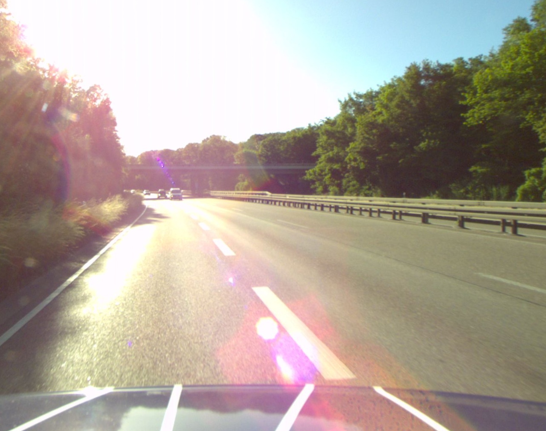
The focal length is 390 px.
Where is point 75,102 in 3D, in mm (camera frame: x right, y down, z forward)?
(-19784, -11334, 35134)

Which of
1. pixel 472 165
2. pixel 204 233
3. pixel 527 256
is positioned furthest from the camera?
pixel 472 165

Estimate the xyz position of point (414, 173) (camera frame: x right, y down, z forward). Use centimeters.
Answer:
(1500, -489, 4894)

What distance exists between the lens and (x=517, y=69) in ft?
117

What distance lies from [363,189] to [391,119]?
36.7 ft

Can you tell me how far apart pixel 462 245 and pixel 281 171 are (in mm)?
71463

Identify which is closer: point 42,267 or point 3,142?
point 42,267

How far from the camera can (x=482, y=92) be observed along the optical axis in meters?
43.0

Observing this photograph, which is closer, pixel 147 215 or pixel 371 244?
pixel 371 244

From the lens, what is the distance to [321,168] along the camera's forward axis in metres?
71.5

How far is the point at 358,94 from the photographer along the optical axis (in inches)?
2410

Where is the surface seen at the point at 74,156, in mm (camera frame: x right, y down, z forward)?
(-13499, -3965, 23919)

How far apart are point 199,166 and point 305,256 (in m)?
70.9

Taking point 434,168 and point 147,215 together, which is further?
point 434,168

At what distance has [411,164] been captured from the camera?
157 feet

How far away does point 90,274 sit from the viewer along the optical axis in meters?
7.47

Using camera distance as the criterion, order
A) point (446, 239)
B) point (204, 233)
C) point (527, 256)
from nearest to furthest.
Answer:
point (527, 256) < point (446, 239) < point (204, 233)

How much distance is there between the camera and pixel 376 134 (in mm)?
49738

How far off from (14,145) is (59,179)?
4.20 m

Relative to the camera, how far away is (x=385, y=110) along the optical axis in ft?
161

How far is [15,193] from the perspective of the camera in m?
15.3

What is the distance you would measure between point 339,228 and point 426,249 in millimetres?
4678

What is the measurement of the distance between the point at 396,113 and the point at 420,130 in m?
3.19
